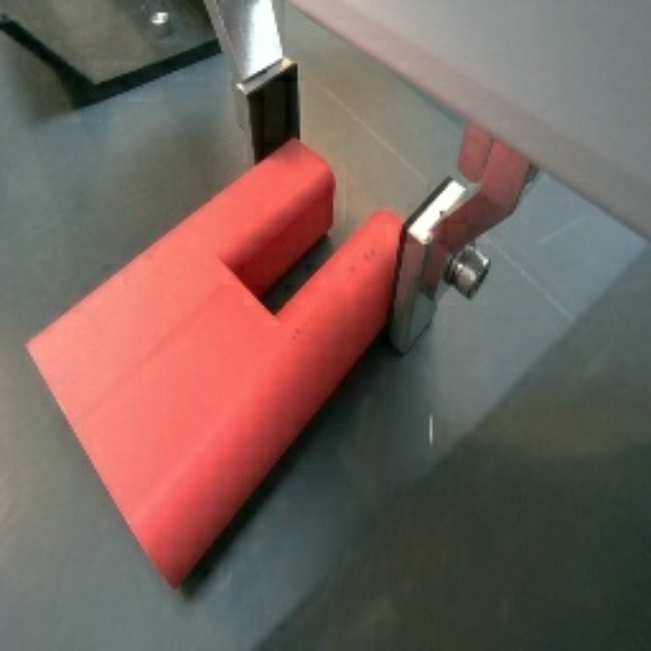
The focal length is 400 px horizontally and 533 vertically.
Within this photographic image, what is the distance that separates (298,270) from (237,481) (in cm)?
6.9

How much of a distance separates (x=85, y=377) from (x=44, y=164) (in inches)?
4.66

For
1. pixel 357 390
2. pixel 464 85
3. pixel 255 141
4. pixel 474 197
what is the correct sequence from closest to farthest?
pixel 464 85
pixel 474 197
pixel 357 390
pixel 255 141

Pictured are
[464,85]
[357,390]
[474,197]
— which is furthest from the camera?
[357,390]

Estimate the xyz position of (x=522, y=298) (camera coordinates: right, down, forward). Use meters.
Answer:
(0.076, -0.007, 0.146)

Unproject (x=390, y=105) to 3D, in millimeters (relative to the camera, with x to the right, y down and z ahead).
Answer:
(38, -86, 205)

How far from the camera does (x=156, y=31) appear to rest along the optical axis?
22.3cm

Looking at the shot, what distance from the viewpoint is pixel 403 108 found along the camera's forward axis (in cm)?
20.5

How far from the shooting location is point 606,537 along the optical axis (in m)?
0.066

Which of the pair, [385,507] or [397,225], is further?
[397,225]

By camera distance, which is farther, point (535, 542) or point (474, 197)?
point (474, 197)

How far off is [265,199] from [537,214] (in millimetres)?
116

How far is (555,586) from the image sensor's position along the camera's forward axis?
0.211ft

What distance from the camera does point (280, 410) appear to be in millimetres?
107

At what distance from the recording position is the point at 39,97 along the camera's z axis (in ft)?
0.662

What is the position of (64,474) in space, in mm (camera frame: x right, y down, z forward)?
(-72, 32, 112)

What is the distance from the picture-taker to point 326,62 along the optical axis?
0.226 meters

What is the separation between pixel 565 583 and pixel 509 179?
0.064m

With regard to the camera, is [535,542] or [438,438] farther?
[438,438]

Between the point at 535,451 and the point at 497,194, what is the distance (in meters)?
0.047

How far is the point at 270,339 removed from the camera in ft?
0.363

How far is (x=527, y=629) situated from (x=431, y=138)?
169 millimetres

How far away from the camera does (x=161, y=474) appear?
0.091m
